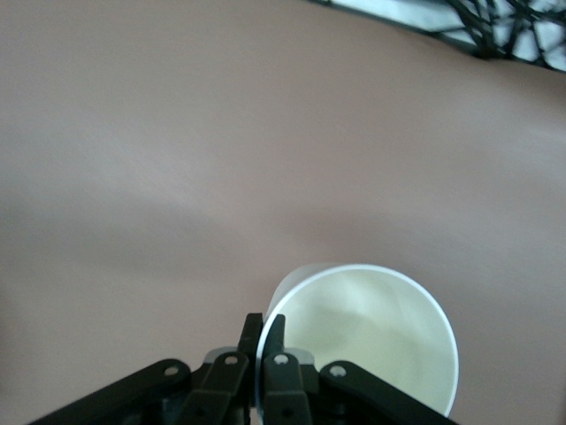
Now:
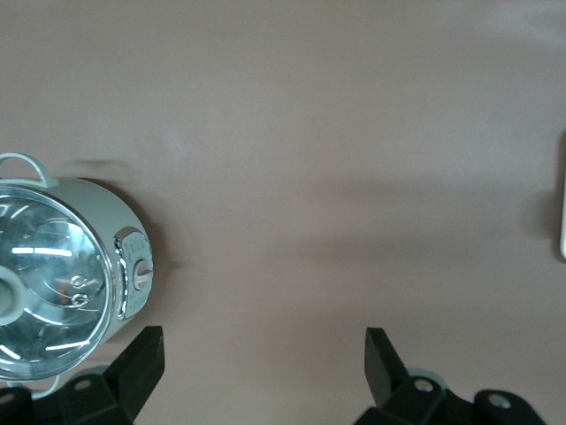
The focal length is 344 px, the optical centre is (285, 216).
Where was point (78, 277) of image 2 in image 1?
out of view
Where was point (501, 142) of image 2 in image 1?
[506, 313]
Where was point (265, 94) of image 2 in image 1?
[190, 170]
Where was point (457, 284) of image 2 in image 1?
out of view
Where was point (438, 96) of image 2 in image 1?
[432, 231]
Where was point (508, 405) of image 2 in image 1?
on the gripper
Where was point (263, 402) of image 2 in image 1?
out of view
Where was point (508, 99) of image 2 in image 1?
[525, 256]
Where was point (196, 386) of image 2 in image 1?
out of view
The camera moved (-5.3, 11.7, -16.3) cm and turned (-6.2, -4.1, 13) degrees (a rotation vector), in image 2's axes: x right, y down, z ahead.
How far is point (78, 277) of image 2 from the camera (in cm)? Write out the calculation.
Same point in image 1: out of view, so can't triangulate
Estimated depth ≈ 46.7 cm
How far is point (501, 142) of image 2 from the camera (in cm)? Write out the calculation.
Same point in image 1: (506, 313)
Lens distortion: small
Without the rotation = (506, 313) rotated by (6.2, 4.1, -13) degrees = (551, 222)
Shift in y = 222 − 142 = 80 px
Pixels from centre = 222 − 216 = 6 px
Depth = (focal length × move down − pixels from centre × move ahead) ÷ shift = (344 × 11.7 − 6 × (-16.3)) ÷ 80 = (4024.8 − (-97.8)) ÷ 80 = 4122.6 ÷ 80 = 51.5 cm
